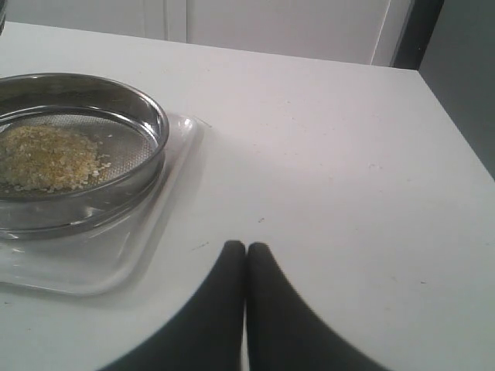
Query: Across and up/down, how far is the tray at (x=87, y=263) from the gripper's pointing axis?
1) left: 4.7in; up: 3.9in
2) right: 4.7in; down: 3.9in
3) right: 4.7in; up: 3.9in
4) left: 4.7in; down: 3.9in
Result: 4
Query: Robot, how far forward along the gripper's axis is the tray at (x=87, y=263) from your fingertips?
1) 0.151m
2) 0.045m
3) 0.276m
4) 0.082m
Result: 1
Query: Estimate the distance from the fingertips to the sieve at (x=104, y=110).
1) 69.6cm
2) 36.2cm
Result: 2
